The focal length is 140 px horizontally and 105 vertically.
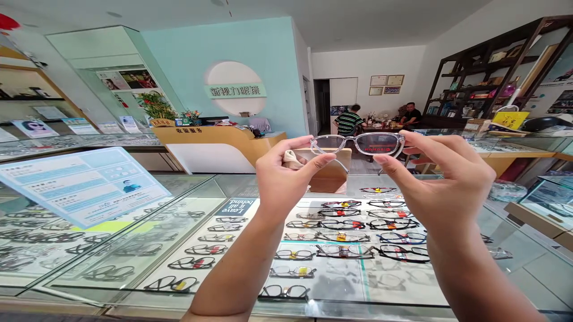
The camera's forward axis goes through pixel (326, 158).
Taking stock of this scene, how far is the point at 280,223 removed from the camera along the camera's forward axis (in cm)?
19.0

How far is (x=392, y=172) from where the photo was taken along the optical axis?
0.515 feet

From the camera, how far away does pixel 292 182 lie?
0.178 metres

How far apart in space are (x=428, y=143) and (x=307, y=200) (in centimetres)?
75.1

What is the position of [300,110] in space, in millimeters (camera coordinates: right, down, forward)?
(-478, -1201, 2657)

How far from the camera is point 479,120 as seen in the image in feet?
5.118

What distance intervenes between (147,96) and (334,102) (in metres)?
3.392

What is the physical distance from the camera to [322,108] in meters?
5.877

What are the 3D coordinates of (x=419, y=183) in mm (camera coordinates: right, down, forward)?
(96, 33, 147)

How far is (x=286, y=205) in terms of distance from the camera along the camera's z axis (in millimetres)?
180

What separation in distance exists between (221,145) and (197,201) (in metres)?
1.349

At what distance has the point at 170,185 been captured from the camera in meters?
1.005

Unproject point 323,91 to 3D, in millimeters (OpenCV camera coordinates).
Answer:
(-110, -3269, 5161)

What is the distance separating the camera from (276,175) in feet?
0.575

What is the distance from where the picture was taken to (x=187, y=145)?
6.355 ft
